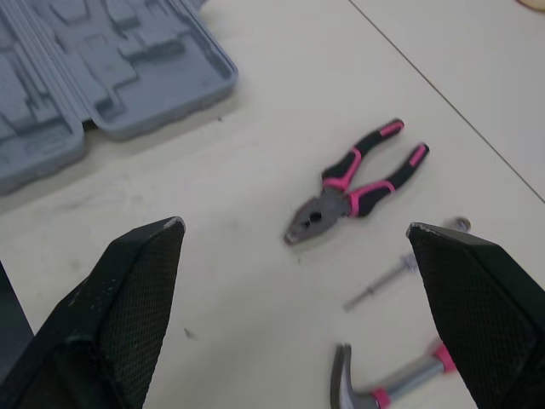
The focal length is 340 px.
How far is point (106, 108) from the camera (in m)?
0.249
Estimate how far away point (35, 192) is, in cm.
22.4
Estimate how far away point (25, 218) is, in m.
0.217
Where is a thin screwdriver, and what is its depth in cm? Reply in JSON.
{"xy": [458, 223], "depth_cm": 26.7}
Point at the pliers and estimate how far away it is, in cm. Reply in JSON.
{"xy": [322, 210], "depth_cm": 24.4}
